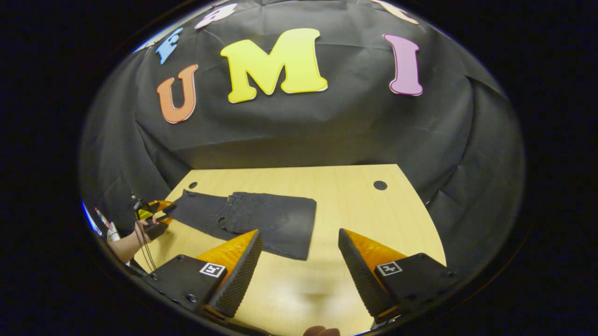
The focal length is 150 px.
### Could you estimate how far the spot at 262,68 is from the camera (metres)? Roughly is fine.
0.38

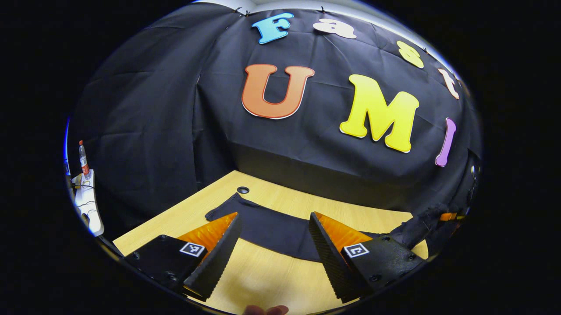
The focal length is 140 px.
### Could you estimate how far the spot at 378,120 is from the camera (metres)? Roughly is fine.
0.44

